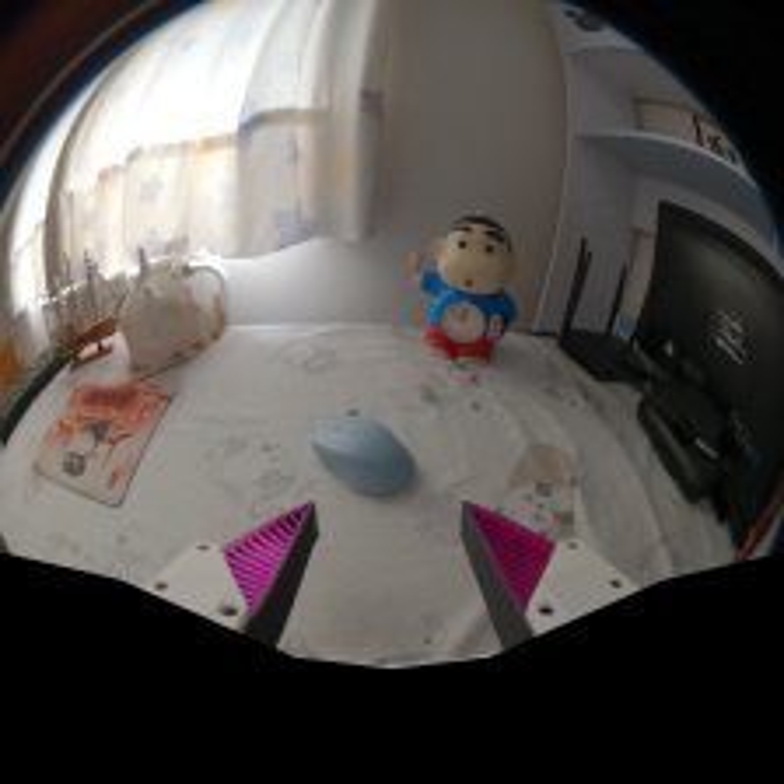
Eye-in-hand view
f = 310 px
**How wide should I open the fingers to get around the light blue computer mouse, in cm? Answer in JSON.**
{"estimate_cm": 5.5}

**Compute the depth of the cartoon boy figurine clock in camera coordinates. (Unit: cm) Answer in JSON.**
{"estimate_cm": 40.9}

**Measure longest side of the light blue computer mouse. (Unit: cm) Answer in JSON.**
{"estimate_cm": 8.4}

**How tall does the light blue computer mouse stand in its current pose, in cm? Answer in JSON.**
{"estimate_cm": 3.5}

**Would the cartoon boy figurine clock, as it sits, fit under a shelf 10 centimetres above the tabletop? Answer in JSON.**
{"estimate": false}

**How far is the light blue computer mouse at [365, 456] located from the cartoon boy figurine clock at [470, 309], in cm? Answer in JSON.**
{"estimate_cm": 26.4}

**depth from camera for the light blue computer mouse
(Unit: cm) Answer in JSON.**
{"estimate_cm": 25.5}

